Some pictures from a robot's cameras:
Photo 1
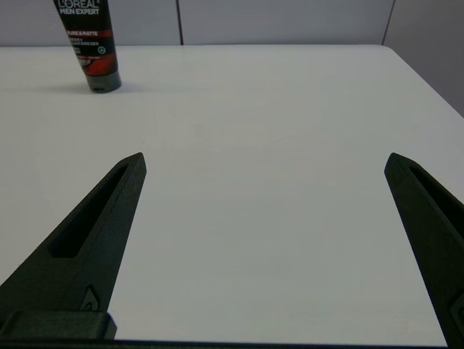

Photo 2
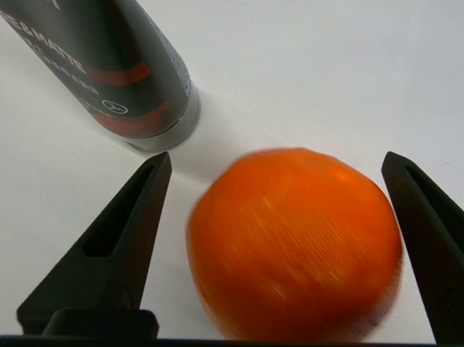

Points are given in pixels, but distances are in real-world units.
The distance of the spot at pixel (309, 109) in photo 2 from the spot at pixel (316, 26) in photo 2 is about 57 mm.
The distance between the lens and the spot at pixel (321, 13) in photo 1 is 580 mm.
